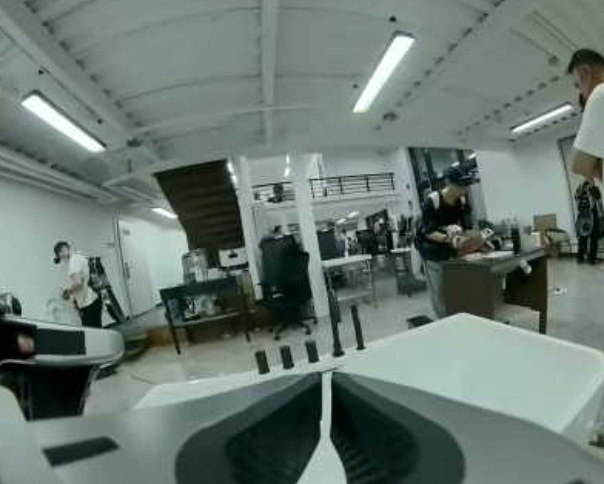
Q1. The surface at (182, 87) or the posts at (287, 358), farther from camera?
A1. The surface at (182, 87).

Q2. How far from the camera would you say the surface at (253, 338) is?
A2. 2.98 meters.

Q3. Which one is closer to the lens, the surface at (194, 157) or the surface at (130, 281), in this image?
A3. The surface at (194, 157).

Q4. Depth to the surface at (301, 319), please.
A4. 3.24 meters.

Q5. Tell me how far into the scene the surface at (287, 141) sits, measured from the camera.
A5. 3.61 meters.

Q6. Depth estimate for the surface at (298, 272), please.
A6. 3.25 meters.

Q7. Please compute the straight-line distance between the posts at (287, 358) and the surface at (130, 281).
A7. 5.16 meters.

